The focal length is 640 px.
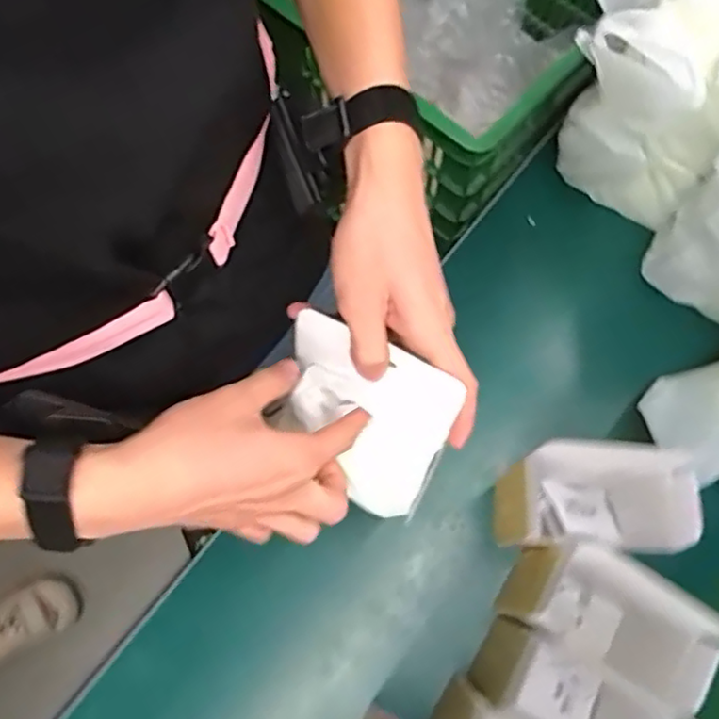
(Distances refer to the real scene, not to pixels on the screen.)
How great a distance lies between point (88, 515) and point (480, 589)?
44.1 centimetres

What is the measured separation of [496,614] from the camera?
2.073 feet

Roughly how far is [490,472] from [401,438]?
26.4 cm

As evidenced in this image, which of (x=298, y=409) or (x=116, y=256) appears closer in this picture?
(x=116, y=256)

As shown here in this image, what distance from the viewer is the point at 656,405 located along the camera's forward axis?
602 millimetres

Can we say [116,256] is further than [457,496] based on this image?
No

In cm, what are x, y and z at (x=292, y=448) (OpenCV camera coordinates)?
(-3.9, 5.3, 38.1)

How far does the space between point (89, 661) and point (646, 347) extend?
1426mm

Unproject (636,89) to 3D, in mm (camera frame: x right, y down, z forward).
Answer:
(249, -241, 582)

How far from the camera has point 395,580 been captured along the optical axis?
25.40 inches

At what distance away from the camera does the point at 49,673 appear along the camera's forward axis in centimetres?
144.9

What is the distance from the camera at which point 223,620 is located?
676mm

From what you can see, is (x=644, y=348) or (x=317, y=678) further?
(x=644, y=348)

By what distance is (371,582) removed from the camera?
25.56 inches

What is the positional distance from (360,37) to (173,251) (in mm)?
166

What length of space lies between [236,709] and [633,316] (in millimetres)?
594

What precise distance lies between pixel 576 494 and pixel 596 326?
0.199 metres

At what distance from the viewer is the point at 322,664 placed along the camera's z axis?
0.624 m

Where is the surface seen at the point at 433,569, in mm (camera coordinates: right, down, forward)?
(76, 217, 647)

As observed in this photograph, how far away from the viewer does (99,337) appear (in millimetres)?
411

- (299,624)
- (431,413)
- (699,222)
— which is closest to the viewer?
(431,413)

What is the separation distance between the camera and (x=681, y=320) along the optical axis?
0.693m

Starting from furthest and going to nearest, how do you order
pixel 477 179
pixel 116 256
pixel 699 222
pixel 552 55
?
pixel 552 55
pixel 477 179
pixel 699 222
pixel 116 256
